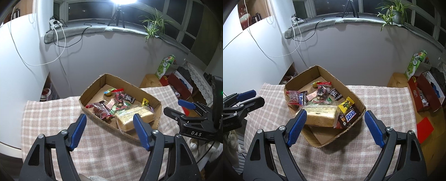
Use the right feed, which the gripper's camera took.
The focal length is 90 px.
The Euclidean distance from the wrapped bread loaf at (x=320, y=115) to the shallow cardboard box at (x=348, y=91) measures 10.9 cm.
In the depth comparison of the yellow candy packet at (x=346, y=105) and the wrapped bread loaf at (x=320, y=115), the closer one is the wrapped bread loaf.
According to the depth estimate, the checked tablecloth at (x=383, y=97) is 27.7 cm from the camera.
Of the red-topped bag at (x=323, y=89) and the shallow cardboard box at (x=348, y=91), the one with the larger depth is the red-topped bag.
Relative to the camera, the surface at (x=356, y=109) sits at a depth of 24.8 cm.
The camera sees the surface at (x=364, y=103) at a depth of 27.7 cm.
